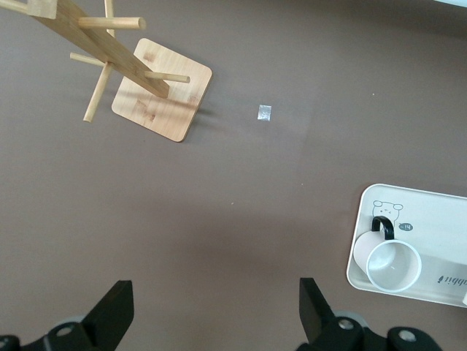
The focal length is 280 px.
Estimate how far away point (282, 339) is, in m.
0.591
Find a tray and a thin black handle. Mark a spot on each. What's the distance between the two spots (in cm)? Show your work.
Tray: pixel (428, 219), depth ≈ 56.1 cm
Thin black handle: pixel (378, 219), depth ≈ 52.5 cm
Offset in the image plane ≈ 12.0 cm
Depth offset = 56.1 − 52.5 = 3.6 cm
Total distance = √(offset in the image plane² + depth offset²) = √(12.0² + 3.6²) = 12.5 cm
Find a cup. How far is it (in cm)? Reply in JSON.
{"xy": [390, 261], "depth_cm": 56.9}
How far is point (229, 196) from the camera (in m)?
0.576
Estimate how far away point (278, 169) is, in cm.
56.8
